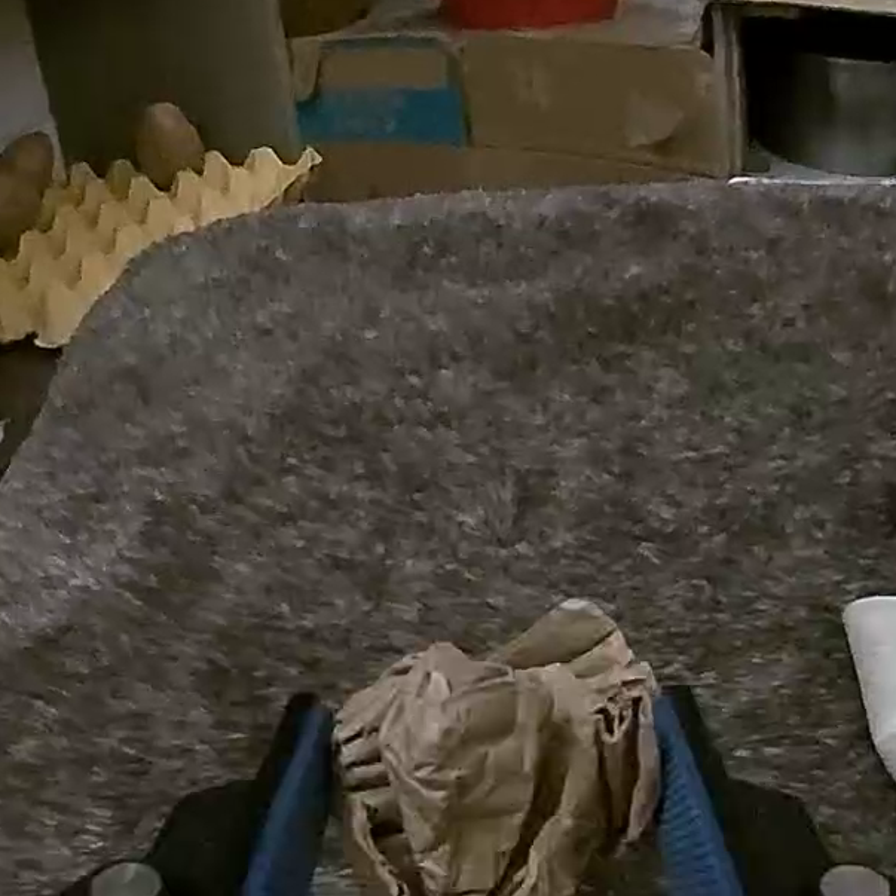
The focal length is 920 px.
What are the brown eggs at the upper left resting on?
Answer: A yellowish egg tray
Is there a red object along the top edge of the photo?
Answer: Yes, a red object is partly visible along the top edge.
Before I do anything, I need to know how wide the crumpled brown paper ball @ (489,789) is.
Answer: 47 mm
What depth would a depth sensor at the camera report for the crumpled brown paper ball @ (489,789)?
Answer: 108 mm
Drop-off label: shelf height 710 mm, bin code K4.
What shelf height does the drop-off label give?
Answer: The label gives a shelf height of 710 mm.
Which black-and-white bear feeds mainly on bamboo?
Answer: The giant panda feeds mainly on bamboo.
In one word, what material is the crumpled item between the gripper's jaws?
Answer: Paper
